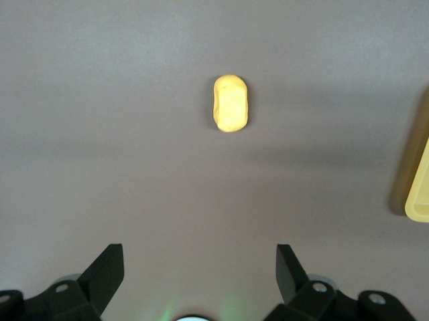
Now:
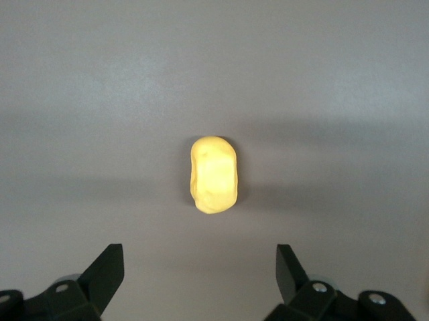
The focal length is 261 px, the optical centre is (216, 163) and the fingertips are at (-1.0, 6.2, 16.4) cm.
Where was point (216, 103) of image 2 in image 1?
[233, 50]
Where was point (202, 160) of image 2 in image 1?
[222, 91]
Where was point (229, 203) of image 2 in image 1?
[242, 123]
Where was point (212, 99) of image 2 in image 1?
[230, 47]
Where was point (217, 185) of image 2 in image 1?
[233, 110]
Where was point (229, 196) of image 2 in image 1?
[242, 118]
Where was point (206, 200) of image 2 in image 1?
[225, 121]
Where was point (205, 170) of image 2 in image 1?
[224, 99]
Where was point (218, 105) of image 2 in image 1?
[235, 51]
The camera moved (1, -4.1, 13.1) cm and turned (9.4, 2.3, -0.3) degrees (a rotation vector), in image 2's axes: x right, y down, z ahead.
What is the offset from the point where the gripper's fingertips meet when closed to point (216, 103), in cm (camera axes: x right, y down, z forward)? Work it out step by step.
Same point in image 1: (233, 50)
Lens distortion: small
Corrected for the turn = (233, 50) rotated by (-9.4, -2.3, 0.3) degrees = (222, 98)
Disparity in x = 222 - 216 = 6 px, too small to triangulate
Depth ≈ 32.0 cm
Right of the camera = (x - centre x) * depth / focal length = (216 - 216) * 32.0 / 261 = 0.0 cm
Down from the camera = (y - centre y) * depth / focal length = (103 - 163) * 32.0 / 261 = -7.4 cm
Offset = (right, down, depth) - fingertips = (0.0, -7.4, 32.0) - (-1.0, 6.2, 16.4) = (1.0, -13.6, 15.6) cm
Would closing now pinch that exact spot? no
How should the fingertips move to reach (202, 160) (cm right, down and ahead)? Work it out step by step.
Same point in image 1: (222, 91)
Lens distortion: small
Corrected for the turn = (222, 91) rotated by (-9.4, -2.3, 0.3) degrees = (212, 135)
Disparity in y = 135 - 160 = -25 px
Pixels from centre = 135 - 163 = -28 px
Depth = (focal length * move down - pixels from centre * move ahead) / disparity = (261 * (-4.1) - (-28) * 13.1) / (-25) = (-1070.1 - (-366.8)) / (-25) = -703.3 / (-25) = 28.1 cm
Right of the camera = (x - centre x) * depth / focal length = (202 - 216) * 28.1 / 261 = -1.5 cm
Down from the camera = (y - centre y) * depth / focal length = (160 - 163) * 28.1 / 261 = -0.3 cm
Offset = (right, down, depth) - fingertips = (-1.5, -0.3, 28.1) - (-1.0, 6.2, 16.4) = (-0.5, -6.5, 11.7) cm
Would closing now pinch that exact spot? no
